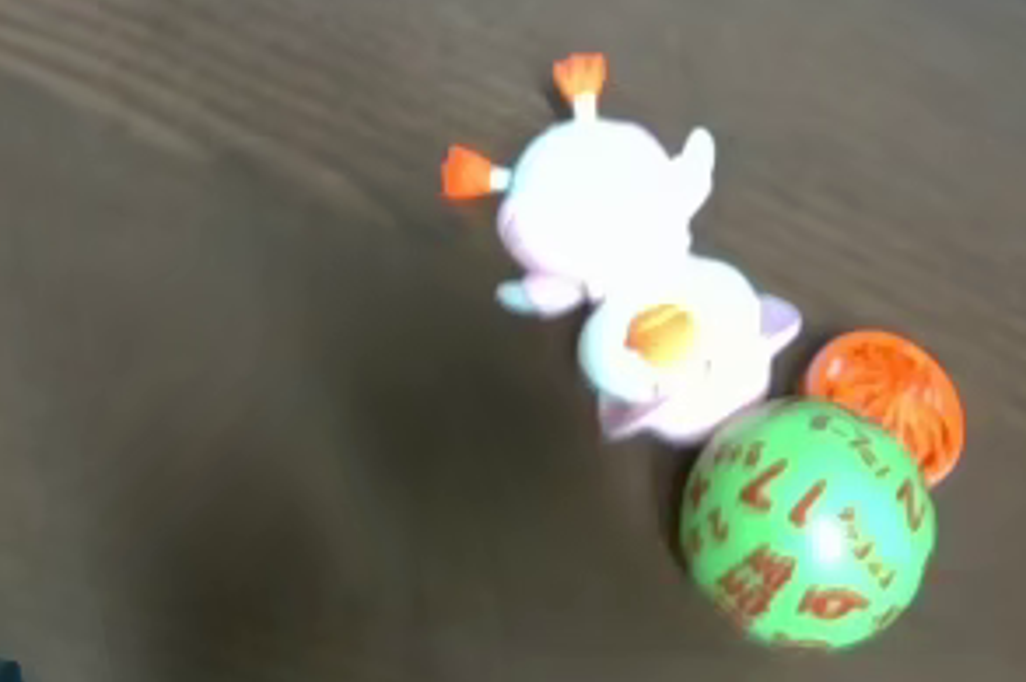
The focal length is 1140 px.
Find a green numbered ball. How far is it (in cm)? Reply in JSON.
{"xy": [807, 512], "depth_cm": 27.4}
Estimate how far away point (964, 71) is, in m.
0.461
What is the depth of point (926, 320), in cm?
39.3
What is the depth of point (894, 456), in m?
0.285
